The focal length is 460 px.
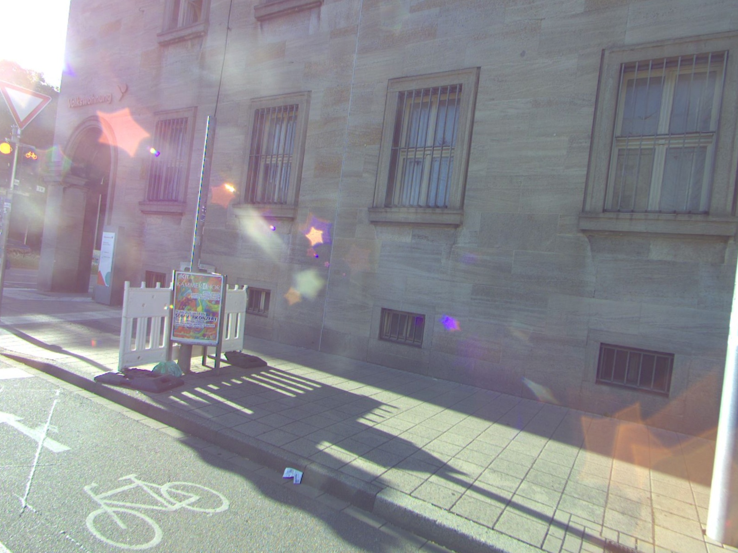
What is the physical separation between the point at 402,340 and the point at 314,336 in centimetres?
171

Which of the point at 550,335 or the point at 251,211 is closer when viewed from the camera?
the point at 550,335

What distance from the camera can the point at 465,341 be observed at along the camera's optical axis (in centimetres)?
700

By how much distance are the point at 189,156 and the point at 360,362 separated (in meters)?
6.41

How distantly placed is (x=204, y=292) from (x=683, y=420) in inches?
240

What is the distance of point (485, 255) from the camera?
22.8 feet

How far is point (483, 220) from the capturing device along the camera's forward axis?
7019 millimetres

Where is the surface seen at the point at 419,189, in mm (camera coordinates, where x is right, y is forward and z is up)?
(866, 7943, 1455)

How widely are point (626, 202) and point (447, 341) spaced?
3126mm

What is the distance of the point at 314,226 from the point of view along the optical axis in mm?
8617

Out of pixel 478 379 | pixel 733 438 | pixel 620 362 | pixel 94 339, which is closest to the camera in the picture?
pixel 733 438

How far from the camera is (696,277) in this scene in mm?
5642

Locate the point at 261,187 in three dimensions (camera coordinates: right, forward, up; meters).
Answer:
(-2.32, 9.79, 1.84)

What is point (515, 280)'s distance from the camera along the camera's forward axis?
6.71 meters

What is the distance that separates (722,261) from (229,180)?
8622 millimetres

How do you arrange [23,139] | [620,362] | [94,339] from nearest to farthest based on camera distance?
1. [620,362]
2. [94,339]
3. [23,139]

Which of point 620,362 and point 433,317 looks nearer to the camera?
point 620,362

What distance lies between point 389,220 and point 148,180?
697 cm

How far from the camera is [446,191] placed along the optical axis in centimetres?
734

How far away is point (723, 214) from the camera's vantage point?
5526mm

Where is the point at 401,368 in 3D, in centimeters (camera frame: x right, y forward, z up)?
(53, 746, -146)

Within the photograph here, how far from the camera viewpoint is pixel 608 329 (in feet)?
19.8

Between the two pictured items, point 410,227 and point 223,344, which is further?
point 410,227
